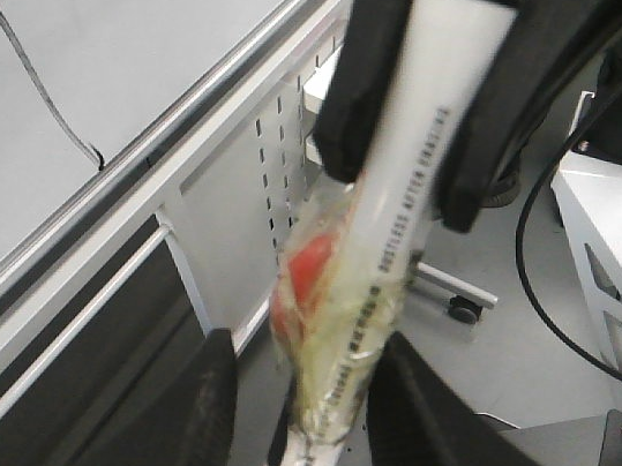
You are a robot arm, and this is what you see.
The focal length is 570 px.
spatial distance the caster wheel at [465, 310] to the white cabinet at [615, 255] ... 78.4 centimeters
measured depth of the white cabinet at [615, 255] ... 46.6 centimeters
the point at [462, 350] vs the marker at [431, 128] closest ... The marker at [431, 128]
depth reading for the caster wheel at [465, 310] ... 123.1 centimeters
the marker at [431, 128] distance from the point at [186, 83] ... 38.5 centimeters
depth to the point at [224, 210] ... 58.8 centimeters
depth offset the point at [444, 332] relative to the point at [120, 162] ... 84.9 centimeters
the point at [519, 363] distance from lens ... 121.2 centimeters
